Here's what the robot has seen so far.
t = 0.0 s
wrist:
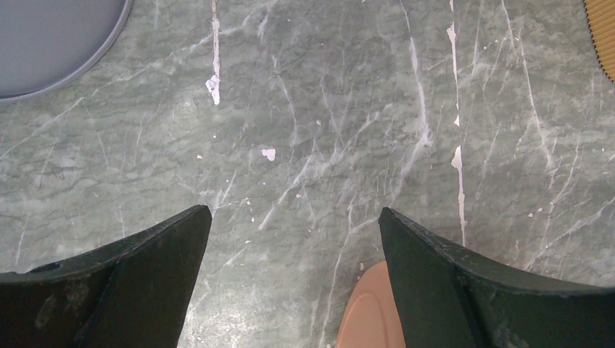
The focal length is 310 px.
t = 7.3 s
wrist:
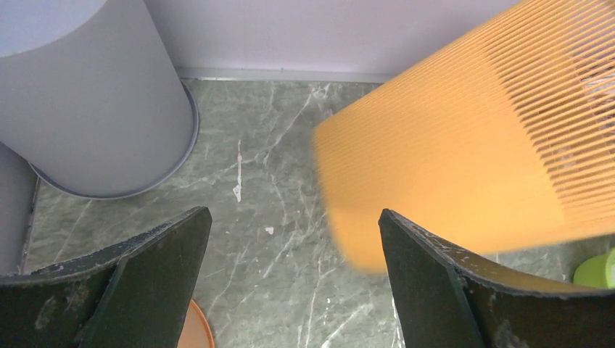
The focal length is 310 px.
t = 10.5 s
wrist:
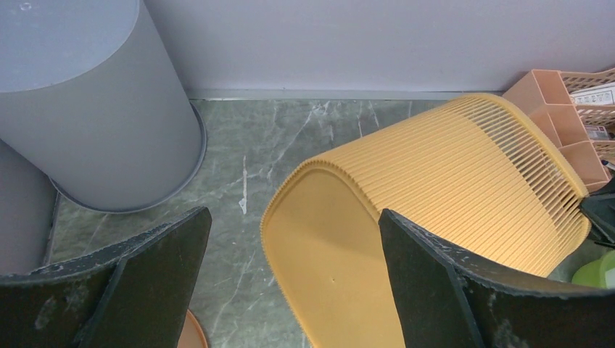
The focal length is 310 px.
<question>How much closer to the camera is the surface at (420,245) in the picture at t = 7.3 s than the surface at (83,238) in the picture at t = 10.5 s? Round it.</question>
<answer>0.36m.</answer>
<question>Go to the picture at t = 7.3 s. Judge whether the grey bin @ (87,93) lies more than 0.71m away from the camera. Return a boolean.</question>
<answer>False</answer>
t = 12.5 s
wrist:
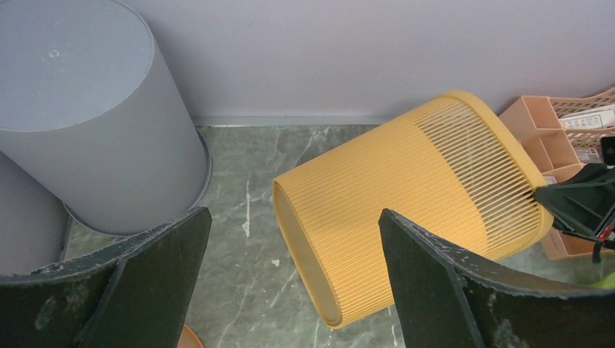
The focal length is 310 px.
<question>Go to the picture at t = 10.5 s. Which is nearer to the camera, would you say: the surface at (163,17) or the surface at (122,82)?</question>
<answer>The surface at (122,82).</answer>
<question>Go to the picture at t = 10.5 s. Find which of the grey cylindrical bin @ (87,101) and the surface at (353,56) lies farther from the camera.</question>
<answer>The surface at (353,56).</answer>
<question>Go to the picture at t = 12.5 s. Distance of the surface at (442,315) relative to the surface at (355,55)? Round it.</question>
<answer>Around 0.50m.</answer>
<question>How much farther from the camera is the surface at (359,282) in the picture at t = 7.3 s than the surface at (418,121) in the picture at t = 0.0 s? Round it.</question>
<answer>0.18m.</answer>
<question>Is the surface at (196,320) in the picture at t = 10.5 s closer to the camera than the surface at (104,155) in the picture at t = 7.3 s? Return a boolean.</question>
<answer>False</answer>
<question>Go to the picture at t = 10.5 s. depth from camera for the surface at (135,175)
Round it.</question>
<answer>Around 0.42m.</answer>
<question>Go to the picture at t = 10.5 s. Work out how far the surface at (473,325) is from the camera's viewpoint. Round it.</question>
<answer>Around 0.07m.</answer>
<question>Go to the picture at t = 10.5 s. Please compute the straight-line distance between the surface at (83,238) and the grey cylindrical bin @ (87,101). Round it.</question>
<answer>Around 0.27m.</answer>
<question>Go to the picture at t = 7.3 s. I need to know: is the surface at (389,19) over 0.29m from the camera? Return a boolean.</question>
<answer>True</answer>
